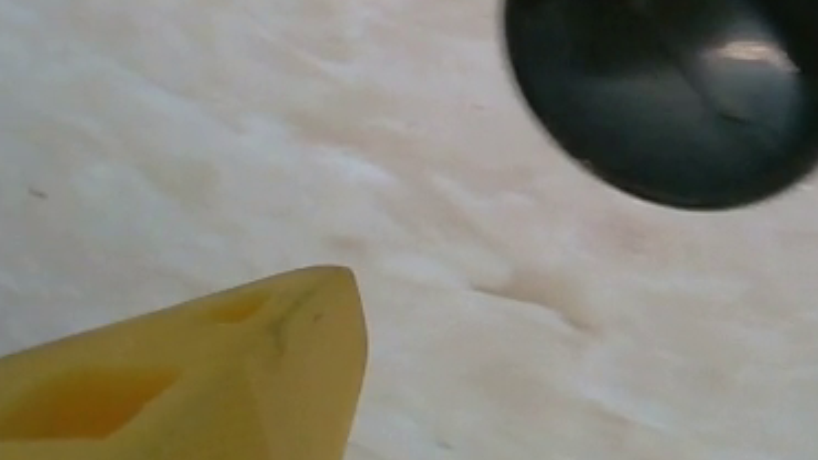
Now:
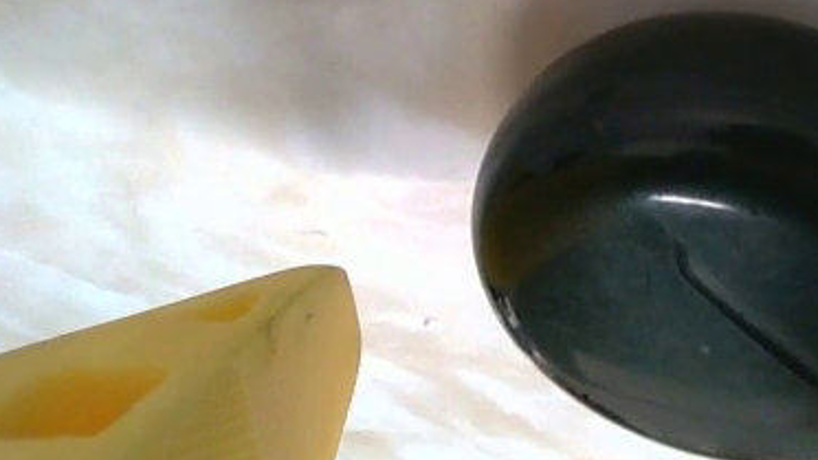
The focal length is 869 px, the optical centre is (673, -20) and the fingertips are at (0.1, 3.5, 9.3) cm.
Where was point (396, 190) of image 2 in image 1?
[402, 0]
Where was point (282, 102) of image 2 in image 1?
out of view
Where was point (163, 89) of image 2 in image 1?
out of view
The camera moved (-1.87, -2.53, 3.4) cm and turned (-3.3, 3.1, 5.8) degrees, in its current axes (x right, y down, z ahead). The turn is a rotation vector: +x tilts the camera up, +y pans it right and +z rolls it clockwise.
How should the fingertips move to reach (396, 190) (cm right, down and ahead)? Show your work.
Match in image 1: (402, 0)
Lens distortion: small
Corrected for the turn = (402, 0) rotated by (3.3, -3.1, -5.8) degrees = (351, -20)
Shift in y = -20 - 190 = -210 px
Pixels from centre = -20 - (-20) = 0 px
Depth = (focal length · move down - pixels from centre · move ahead) / shift = (869 · (-2.53) - 0 · 3.4) / (-210) = (-2198.57 - 0) / (-210) = -2198.57 / (-210) = 10.5 cm
Right of the camera = (x - centre x) · depth / focal length = (396 - 673) · 10.5 / 869 = -3.3 cm
Down from the camera = (y - centre y) · depth / focal length = (190 - (-20)) · 10.5 / 869 = 2.5 cm
Offset = (right, down, depth) - fingertips = (-3.3, 2.5, 10.5) - (0.1, 3.5, 9.3) = (-3.4, -1.0, 1.2) cm
If I closed now, would that point be between the fingertips? maybe
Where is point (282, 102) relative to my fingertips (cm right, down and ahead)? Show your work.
Match in image 1: out of view, so can't triangulate
Depth by eye ≈ 10.3 cm
Right of the camera = (x - centre x) · depth / focal length = (282 - 673) · 10.3 / 869 = -4.6 cm
Down from the camera = (y - centre y) · depth / focal length = (102 - (-20)) · 10.3 / 869 = 1.4 cm
Offset = (right, down, depth) - fingertips = (-4.6, 1.4, 10.3) - (0.1, 3.5, 9.3) = (-4.7, -2.1, 1.0) cm
If I closed now, would that point be between the fingertips? no
